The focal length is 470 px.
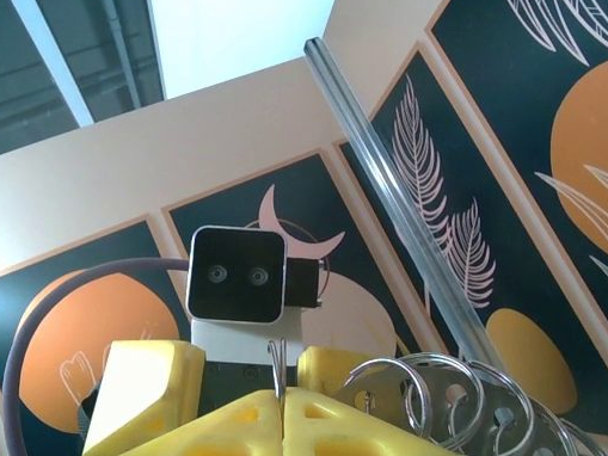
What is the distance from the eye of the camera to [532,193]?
24.75 inches

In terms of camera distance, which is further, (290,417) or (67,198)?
(67,198)

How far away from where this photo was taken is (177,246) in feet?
2.661

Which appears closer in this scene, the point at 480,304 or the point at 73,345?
the point at 73,345

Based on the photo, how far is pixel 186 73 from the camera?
8.160 feet

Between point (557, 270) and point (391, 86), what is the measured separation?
1.285ft

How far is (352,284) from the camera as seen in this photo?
858mm

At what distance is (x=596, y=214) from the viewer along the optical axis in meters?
0.557

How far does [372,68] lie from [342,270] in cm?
36.2

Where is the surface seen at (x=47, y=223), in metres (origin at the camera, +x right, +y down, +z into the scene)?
(-0.437, -0.007, 0.773)

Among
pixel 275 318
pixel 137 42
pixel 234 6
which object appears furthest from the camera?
pixel 137 42

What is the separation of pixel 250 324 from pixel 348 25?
2.557 ft

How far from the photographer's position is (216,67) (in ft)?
8.329

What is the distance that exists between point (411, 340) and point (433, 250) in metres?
0.168

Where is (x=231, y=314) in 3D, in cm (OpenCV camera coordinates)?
(-3.2, 3.7, 20.1)

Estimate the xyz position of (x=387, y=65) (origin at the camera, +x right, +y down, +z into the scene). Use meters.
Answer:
(0.138, -0.270, 0.800)

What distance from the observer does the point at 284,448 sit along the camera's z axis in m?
0.067

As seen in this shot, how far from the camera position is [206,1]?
7.005 ft

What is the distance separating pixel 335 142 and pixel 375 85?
5.24 inches

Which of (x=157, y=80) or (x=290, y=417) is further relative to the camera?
(x=157, y=80)

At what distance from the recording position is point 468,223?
770 millimetres

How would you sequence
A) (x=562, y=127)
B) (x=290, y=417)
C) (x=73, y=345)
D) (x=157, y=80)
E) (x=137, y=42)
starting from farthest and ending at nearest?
(x=157, y=80) > (x=137, y=42) > (x=73, y=345) > (x=562, y=127) > (x=290, y=417)

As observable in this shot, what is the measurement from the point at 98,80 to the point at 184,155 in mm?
2198
